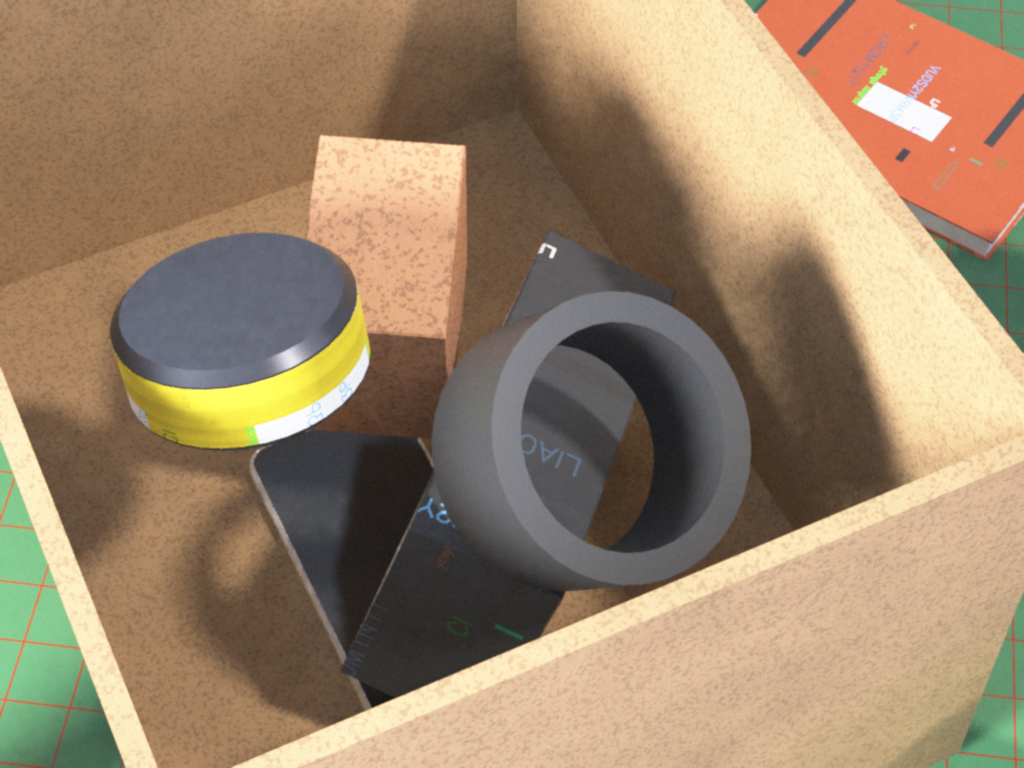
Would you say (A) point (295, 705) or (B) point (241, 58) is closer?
(A) point (295, 705)

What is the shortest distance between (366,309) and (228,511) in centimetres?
16.8

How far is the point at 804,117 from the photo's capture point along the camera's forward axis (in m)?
0.679

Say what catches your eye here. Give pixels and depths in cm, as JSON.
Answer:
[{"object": "can", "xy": [241, 341], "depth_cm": 64.0}]

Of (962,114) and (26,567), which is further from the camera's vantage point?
(962,114)

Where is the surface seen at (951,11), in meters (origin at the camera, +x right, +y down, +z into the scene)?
(0.231, -0.195, 1.022)

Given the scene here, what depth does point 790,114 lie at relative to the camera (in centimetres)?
68.8

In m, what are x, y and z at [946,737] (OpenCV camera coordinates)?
(0.167, 0.136, 0.750)

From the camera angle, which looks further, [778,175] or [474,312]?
[474,312]

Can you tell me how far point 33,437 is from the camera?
33.88 inches

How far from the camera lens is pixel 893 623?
640 millimetres

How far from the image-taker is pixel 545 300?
2.514 ft

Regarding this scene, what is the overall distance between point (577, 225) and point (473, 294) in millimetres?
65

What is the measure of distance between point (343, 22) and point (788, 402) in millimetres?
272

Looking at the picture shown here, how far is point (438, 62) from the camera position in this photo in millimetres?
928

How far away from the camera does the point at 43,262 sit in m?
0.912

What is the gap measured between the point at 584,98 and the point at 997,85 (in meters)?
0.228

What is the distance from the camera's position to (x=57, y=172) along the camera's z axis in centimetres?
87.3
